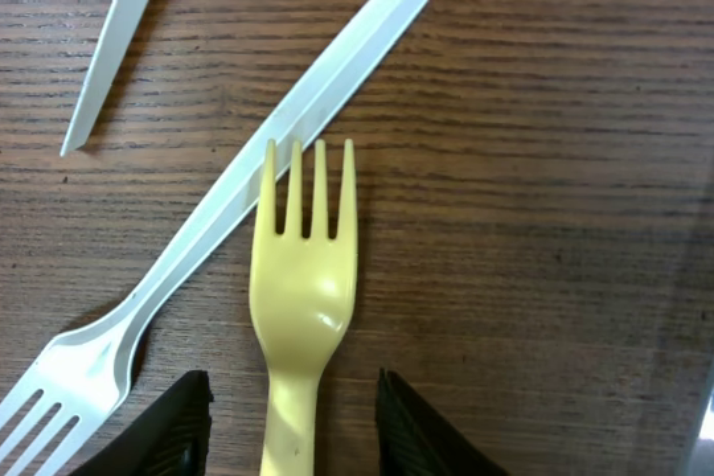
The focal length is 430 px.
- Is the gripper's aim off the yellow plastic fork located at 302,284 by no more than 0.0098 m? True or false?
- False.
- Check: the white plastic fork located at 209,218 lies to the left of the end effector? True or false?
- True.
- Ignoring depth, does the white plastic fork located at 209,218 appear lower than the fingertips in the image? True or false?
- False.
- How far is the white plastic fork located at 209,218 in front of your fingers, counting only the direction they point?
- ~1.0 in.
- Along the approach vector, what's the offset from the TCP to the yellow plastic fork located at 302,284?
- ~0.5 in.
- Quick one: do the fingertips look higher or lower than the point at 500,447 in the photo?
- Higher.
